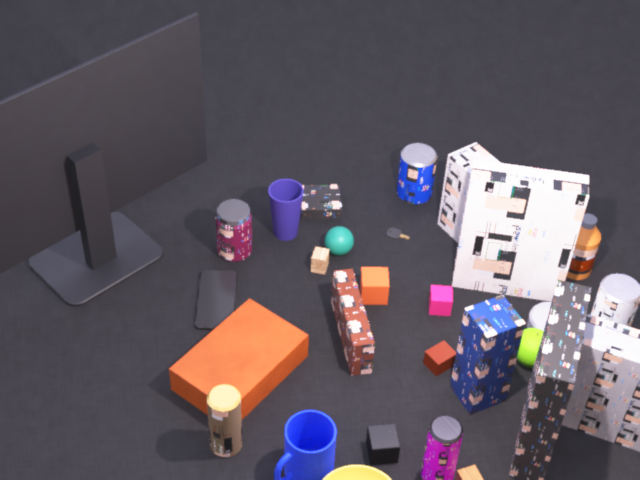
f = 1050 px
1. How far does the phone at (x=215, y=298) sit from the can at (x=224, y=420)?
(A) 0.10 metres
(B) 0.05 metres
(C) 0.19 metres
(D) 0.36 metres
D
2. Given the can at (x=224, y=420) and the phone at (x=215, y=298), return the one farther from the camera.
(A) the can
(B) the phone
B
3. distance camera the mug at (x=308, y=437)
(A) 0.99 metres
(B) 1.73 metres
B
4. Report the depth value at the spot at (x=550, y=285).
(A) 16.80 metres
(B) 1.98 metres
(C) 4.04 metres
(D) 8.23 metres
B
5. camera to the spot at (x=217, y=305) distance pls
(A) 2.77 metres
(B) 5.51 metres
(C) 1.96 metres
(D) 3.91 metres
C
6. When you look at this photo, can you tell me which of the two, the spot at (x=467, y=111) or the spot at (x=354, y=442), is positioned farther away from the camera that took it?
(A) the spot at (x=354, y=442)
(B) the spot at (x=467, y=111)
B
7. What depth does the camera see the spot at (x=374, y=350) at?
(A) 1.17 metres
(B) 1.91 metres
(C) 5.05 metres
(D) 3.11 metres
B
